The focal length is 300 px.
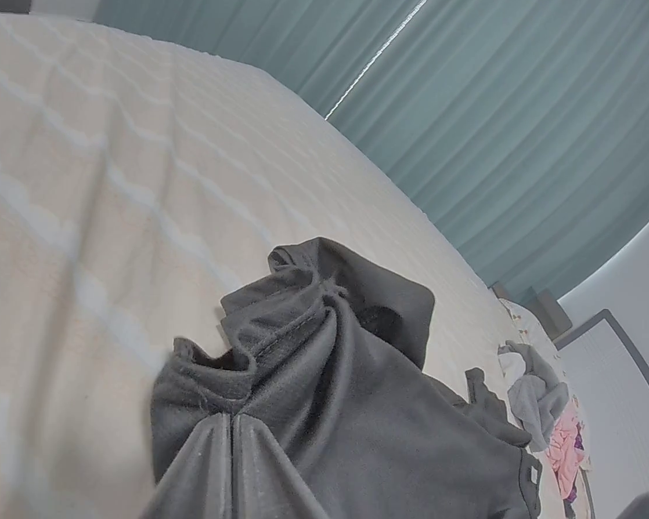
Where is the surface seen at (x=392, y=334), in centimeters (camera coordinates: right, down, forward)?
(4.6, 4.9, 20.2)

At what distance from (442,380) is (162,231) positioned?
0.328m

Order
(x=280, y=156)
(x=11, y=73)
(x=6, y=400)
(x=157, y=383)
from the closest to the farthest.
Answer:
(x=6, y=400) → (x=157, y=383) → (x=11, y=73) → (x=280, y=156)

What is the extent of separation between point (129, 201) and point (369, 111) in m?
1.464

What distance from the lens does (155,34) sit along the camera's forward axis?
1293 millimetres

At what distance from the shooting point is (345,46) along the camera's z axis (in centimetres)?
128.0

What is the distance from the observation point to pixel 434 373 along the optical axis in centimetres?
32.8

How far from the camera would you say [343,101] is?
1.402 m

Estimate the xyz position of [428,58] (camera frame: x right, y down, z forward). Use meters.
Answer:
(0.524, -0.903, 1.267)

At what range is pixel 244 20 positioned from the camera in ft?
4.109

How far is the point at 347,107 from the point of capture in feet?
4.636

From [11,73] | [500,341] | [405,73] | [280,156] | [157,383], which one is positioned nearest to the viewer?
[157,383]

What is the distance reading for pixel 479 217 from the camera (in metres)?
1.583

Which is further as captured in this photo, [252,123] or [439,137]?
[439,137]

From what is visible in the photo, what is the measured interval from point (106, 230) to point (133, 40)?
49.5 centimetres

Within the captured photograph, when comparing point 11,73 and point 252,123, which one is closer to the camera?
point 11,73

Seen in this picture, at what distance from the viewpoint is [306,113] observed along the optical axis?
0.925 m

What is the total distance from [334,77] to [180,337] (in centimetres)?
153.5

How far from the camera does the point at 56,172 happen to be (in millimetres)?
126

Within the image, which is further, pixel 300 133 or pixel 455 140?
pixel 455 140

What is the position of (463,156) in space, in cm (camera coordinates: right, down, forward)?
(69.9, -49.5, 145.2)

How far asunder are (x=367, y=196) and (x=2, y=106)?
0.612 metres

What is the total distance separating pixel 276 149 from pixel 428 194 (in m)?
1.298
